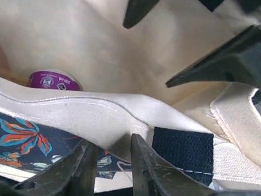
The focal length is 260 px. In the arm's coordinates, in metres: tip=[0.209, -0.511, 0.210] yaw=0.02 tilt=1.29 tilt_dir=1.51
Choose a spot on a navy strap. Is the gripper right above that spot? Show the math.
Navy strap: at (182, 149)
Spot straight below the gripper: (118, 140)
Gap right in the image ≈ 0.037 m
Gap up in the image ≈ -0.004 m
Image right, in the arm's axes = (cos(yaw), sin(yaw)) = (cos(0.02), sin(0.02)) = (1.000, 0.020)
Image up, in the arm's axes = (-sin(yaw), cos(yaw)) = (-0.020, 1.000)
Move = gap right × image right + gap up × image up = 0.037 × (1.000, 0.020) + (-0.004) × (-0.020, 1.000) = (0.037, -0.003) m
New position = tip + move = (0.209, -0.511) + (0.037, -0.003) = (0.246, -0.514) m
Distance to move = √(0.037² + (-0.003)²) = 0.037 m
Lined up (within 0.02 m)? 0.037 ≥ 0.02, so no
